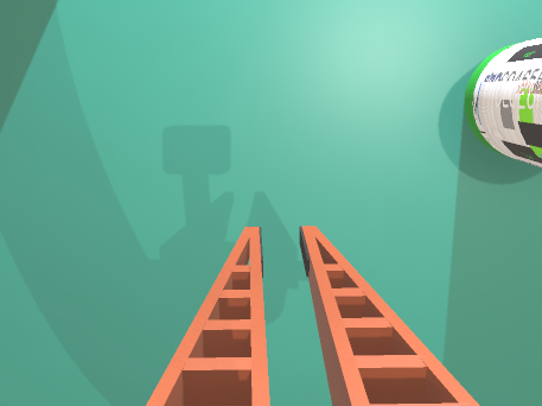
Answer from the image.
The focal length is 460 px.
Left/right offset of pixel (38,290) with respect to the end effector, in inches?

6.3 inches to the left

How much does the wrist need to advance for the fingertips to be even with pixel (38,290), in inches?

5.8 inches

